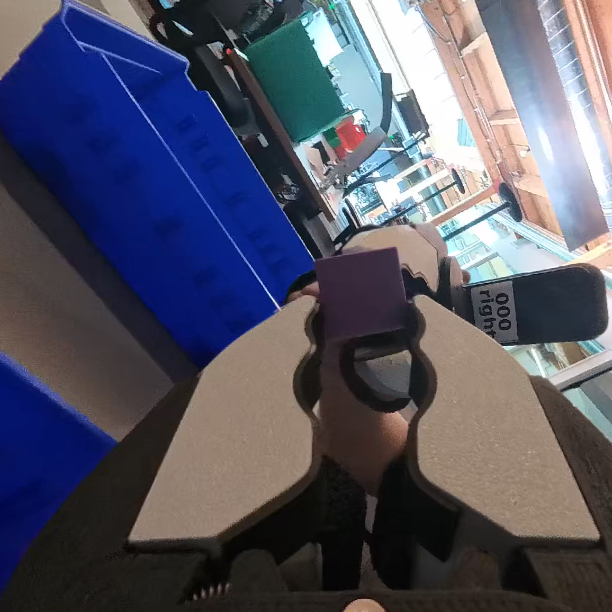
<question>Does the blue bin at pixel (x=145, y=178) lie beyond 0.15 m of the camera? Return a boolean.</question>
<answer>True</answer>
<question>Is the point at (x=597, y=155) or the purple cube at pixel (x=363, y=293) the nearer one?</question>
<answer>The purple cube at pixel (x=363, y=293)</answer>
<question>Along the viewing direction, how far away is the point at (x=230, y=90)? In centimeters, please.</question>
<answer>239.3 cm</answer>
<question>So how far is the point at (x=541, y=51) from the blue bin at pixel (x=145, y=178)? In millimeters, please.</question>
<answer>4647 mm</answer>
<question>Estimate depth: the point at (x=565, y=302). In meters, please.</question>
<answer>0.231 m</answer>
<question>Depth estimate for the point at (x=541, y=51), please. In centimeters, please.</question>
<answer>374.3 cm</answer>
